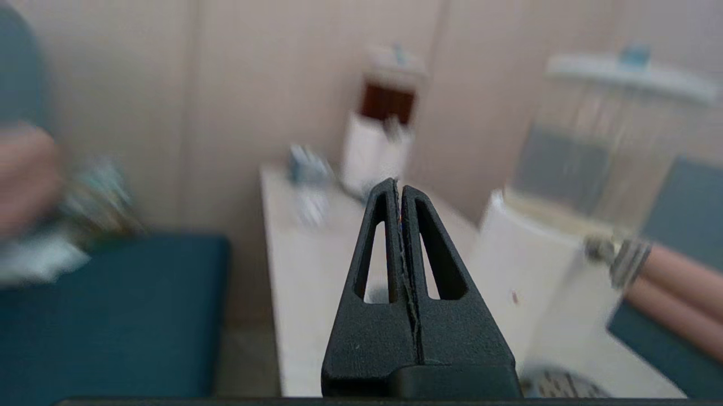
Depth of pixel 605,102 from the viewer (cm)? Reply in plain English.
43.2 cm or so.
How far is pixel 547,117 from where the picture was taken (cm)? Reply in plain English.
Roughly 49.6 cm from the viewpoint.
Taking 91 cm as the threshold, is pixel 681,372 beyond it from the camera? Yes or no?
yes
